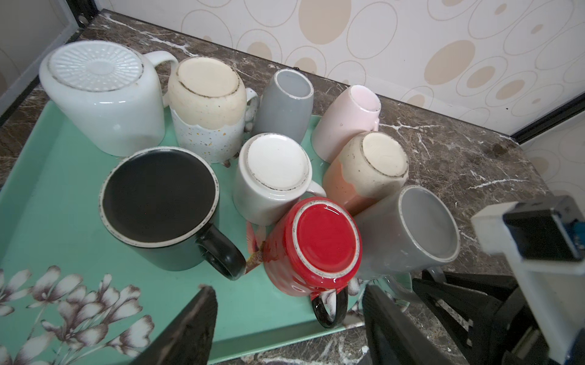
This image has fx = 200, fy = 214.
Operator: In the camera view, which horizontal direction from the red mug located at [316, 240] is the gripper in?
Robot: left
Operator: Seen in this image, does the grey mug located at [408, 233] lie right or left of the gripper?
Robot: right
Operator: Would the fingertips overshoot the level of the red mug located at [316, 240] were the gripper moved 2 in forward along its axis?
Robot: No.
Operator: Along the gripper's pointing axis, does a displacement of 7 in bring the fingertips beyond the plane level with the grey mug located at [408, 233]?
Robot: Yes.
